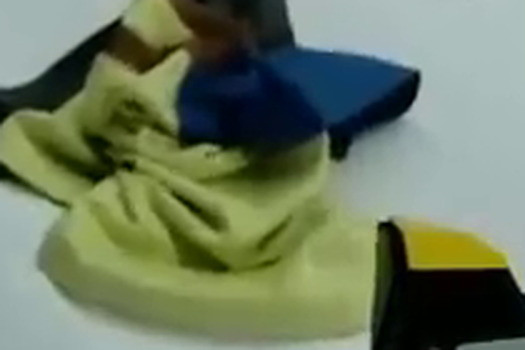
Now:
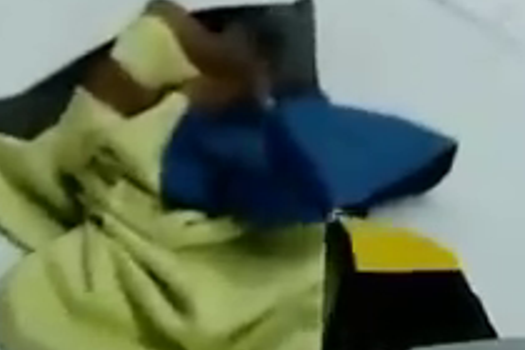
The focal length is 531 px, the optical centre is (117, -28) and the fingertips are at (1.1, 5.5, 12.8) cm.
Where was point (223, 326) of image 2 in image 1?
[253, 233]
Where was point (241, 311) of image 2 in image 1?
[264, 221]
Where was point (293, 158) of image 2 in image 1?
[284, 92]
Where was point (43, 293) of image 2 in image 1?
[95, 232]
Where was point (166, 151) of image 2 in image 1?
[178, 96]
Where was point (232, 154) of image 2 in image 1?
[234, 93]
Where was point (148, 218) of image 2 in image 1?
[173, 155]
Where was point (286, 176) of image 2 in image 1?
[281, 105]
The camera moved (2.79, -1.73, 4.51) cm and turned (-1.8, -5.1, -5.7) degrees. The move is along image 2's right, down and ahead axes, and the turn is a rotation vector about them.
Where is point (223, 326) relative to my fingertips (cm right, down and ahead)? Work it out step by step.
Same point in image 1: (253, 233)
Lens distortion: too large to triangulate
Depth ≈ 17.0 cm
Right of the camera ≈ 4.1 cm
Down from the camera ≈ 13.7 cm
Offset = (right, down, depth) - fingertips = (4.1, 13.7, 17.0) - (1.1, 5.5, 12.8) = (3.0, 8.2, 4.2) cm
Between the fingers? no
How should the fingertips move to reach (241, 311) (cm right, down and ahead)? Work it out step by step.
Same point in image 1: (264, 221)
Lens distortion: too large to triangulate
Depth ≈ 17.7 cm
Right of the camera ≈ 4.9 cm
Down from the camera ≈ 13.5 cm
Offset = (right, down, depth) - fingertips = (4.9, 13.5, 17.7) - (1.1, 5.5, 12.8) = (3.8, 8.0, 4.9) cm
Between the fingers? no
